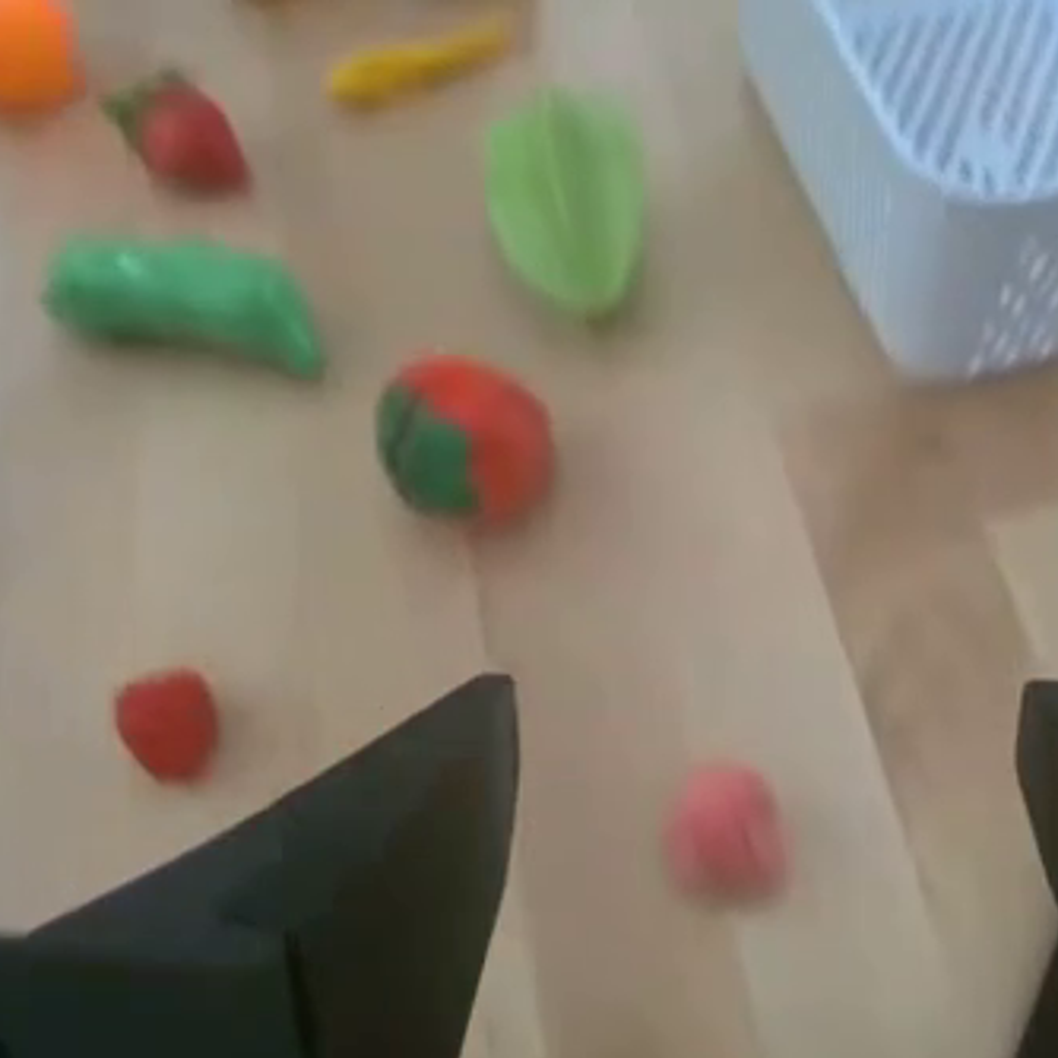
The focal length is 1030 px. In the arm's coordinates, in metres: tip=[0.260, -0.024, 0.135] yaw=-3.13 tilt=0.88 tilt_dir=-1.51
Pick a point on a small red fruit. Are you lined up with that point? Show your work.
Small red fruit: pixel (163, 711)
Spot straight below the gripper: (768, 962)
Gap right in the image ≈ -0.148 m
Gap up in the image ≈ 0.056 m
Image right, in the arm's axes = (cos(yaw), sin(yaw)) = (cos(-3.13), sin(-3.13)) = (-1.000, -0.012)
Image up, in the arm's axes = (-sin(yaw), cos(yaw)) = (0.012, -1.000)
Move = gap right × image right + gap up × image up = -0.148 × (-1.000, -0.012) + 0.056 × (0.012, -1.000) = (0.149, -0.054) m
Goal = tip + move = (0.260, -0.024) + (0.149, -0.054) = (0.409, -0.078) m
Distance to move = √(0.149² + (-0.054)²) = 0.158 m
Lined up (within 0.02 m)? 0.158 ≥ 0.02, so no
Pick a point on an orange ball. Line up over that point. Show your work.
Orange ball: pixel (1, 61)
Spot straight below the gripper: (768, 962)
Gap right in the image ≈ -0.257 m
Gap up in the image ≈ 0.291 m
Image right, in the arm's axes = (cos(yaw), sin(yaw)) = (cos(-3.13), sin(-3.13)) = (-1.000, -0.012)
Image up, in the arm's axes = (-sin(yaw), cos(yaw)) = (0.012, -1.000)
Move = gap right × image right + gap up × image up = -0.257 × (-1.000, -0.012) + 0.291 × (0.012, -1.000) = (0.260, -0.288) m
Goal = tip + move = (0.260, -0.024) + (0.260, -0.288) = (0.520, -0.312) m
Distance to move = √(0.260² + (-0.288)²) = 0.388 m
Lined up before moving (within 0.02 m)? 0.388 ≥ 0.02, so no
